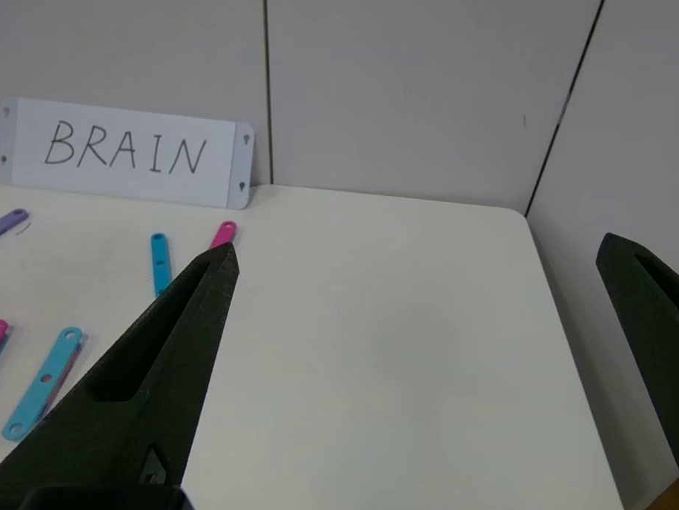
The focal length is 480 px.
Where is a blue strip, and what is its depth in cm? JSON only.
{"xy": [30, 410], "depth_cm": 41.0}
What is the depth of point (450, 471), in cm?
42.0
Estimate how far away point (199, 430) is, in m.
0.42
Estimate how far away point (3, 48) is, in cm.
61.0
